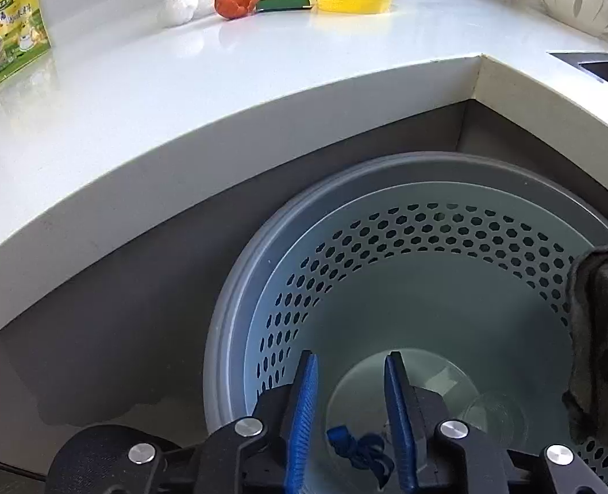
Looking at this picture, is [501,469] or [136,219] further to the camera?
[136,219]

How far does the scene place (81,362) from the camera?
16.7 cm

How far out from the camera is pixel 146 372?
0.207 meters

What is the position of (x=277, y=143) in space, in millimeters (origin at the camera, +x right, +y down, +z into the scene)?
(-13, -49, 161)

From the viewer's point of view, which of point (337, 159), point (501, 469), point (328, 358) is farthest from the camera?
point (328, 358)

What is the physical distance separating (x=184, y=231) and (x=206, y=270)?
0.112 ft

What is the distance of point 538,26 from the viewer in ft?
0.986

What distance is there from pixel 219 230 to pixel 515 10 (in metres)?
0.516

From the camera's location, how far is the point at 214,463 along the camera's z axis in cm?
6.3

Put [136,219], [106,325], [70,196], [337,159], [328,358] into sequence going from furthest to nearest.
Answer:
[328,358] → [337,159] → [106,325] → [136,219] → [70,196]

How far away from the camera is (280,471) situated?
0.215ft

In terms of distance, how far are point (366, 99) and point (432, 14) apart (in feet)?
0.637

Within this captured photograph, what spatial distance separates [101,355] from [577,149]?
1.020 feet

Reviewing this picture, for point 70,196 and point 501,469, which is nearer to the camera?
point 501,469

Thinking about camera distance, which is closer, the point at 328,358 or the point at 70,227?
the point at 70,227

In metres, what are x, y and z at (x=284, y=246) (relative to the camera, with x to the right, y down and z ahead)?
(-0.010, 0.000, 0.191)

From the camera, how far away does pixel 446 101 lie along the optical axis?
20.5 cm

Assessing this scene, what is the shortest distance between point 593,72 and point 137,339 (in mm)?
456

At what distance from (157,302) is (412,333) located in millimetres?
250

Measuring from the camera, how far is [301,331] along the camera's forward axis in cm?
24.5

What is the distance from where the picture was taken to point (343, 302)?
28.1cm

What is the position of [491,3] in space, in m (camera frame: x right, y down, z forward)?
(0.259, -0.373, 0.376)

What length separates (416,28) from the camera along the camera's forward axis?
22.3 cm
